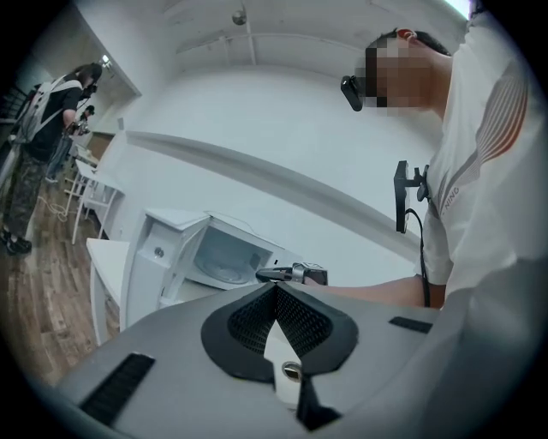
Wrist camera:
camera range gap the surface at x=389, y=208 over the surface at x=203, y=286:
12 inches
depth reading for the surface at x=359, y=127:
34 inches
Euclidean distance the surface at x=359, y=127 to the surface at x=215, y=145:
48 inches
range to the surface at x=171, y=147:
44 inches
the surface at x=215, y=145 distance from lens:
34 inches
